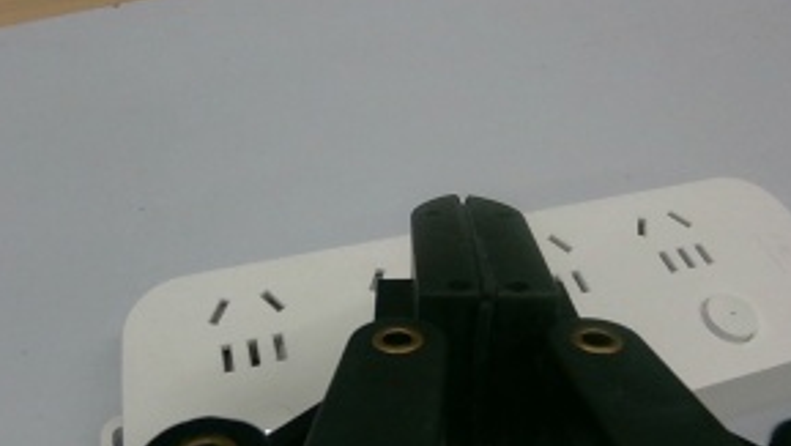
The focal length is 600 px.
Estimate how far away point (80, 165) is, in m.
0.23
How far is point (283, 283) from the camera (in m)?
0.16
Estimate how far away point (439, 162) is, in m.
0.24
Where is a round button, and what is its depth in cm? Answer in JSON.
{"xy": [729, 316], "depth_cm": 16.6}
